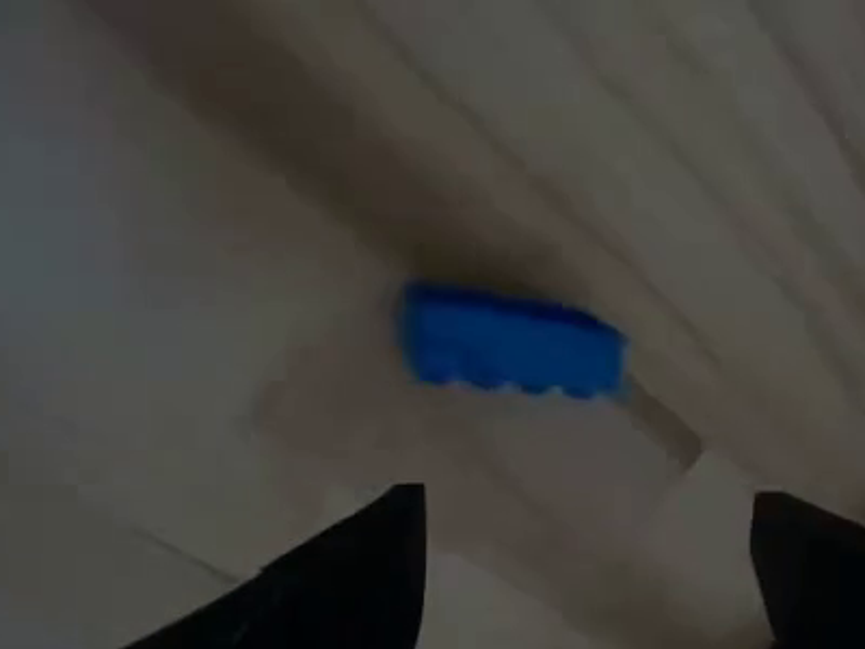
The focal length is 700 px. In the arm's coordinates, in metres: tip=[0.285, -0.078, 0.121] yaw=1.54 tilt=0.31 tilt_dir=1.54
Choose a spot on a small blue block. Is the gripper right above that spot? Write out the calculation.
Small blue block: pixel (487, 338)
Where the gripper would land: (460, 339)
Offset right in the picture ≈ 0.007 m
Offset up in the picture ≈ -0.001 m
Picture right, in the arm's axes = (cos(yaw), sin(yaw)) = (cos(1.54), sin(1.54)) = (0.031, 1.000)
Picture up, in the arm's axes = (-sin(yaw), cos(yaw)) = (-1.000, 0.031)
Move = offset right * picture right + offset up * picture up = 0.007 * (0.031, 1.000) + (-0.001) * (-1.000, 0.031) = (0.001, 0.007) m
New position = tip + move = (0.285, -0.078) + (0.001, 0.007) = (0.286, -0.071) m
Distance to move = sqrt(0.001^2 + 0.007^2) = 0.007 m
Lined up (within 0.02 m)? 0.007 < 0.02, so yes
